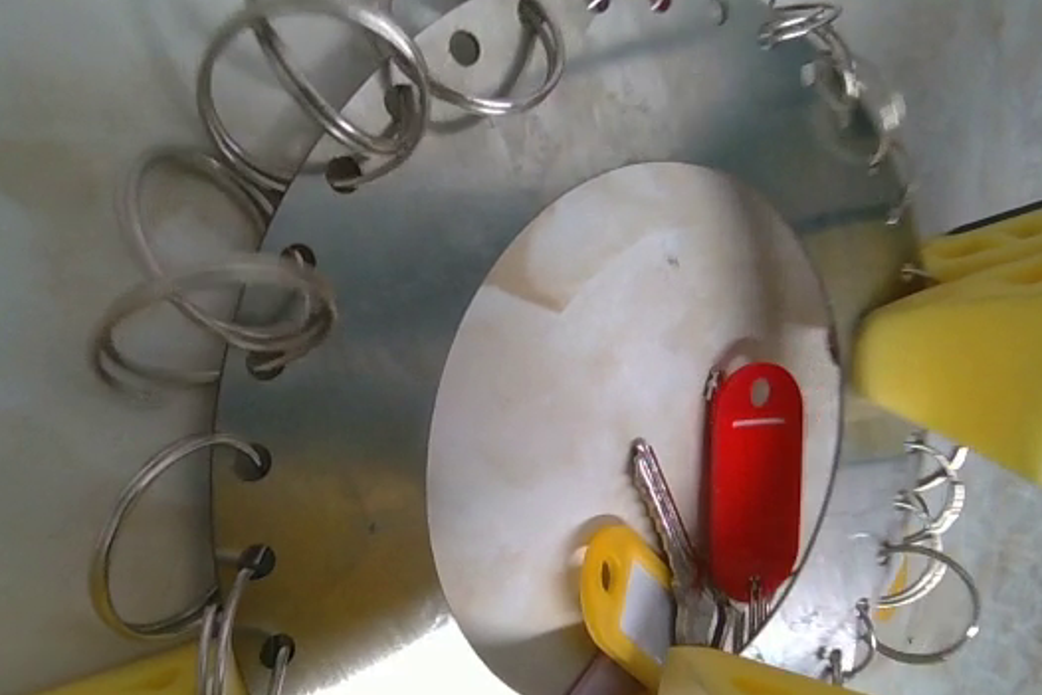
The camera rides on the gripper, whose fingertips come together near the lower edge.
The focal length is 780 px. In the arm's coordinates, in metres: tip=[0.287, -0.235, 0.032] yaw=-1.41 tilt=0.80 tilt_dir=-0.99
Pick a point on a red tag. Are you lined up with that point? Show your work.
Red tag: pixel (751, 472)
Going straight down, the gripper lands at: (384, 638)
Error right in the picture ≈ 0.083 m
Error up in the picture ≈ 0.011 m
Picture right, in the arm's axes = (cos(yaw), sin(yaw)) = (cos(-1.41), sin(-1.41)) = (0.160, -0.987)
Picture up, in the arm's axes = (-sin(yaw), cos(yaw)) = (0.987, 0.160)
Move = error right × picture right + error up × picture up = 0.083 × (0.160, -0.987) + 0.011 × (0.987, 0.160) = (0.024, -0.080) m
New position = tip + move = (0.287, -0.235) + (0.024, -0.080) = (0.311, -0.315) m
Distance to move = √(0.024² + (-0.080)²) = 0.084 m
Lined up (within 0.02 m)? 0.084 ≥ 0.02, so no
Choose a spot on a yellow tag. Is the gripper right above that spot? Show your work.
Yellow tag: pixel (625, 600)
Going straight down, the gripper lands at: (384, 638)
Error right in the picture ≈ 0.052 m
Error up in the picture ≈ -0.008 m (measured parallel to the ground, though from here the point appears above the landing spot)
Picture right, in the arm's axes = (cos(yaw), sin(yaw)) = (cos(-1.41), sin(-1.41)) = (0.160, -0.987)
Picture up, in the arm's axes = (-sin(yaw), cos(yaw)) = (0.987, 0.160)
Move = error right × picture right + error up × picture up = 0.052 × (0.160, -0.987) + (-0.008) × (0.987, 0.160) = (0.000, -0.053) m
New position = tip + move = (0.287, -0.235) + (0.000, -0.053) = (0.287, -0.288) m
Distance to move = √(0.000² + (-0.053)²) = 0.053 m
Lined up (within 0.02 m)? 0.053 ≥ 0.02, so no
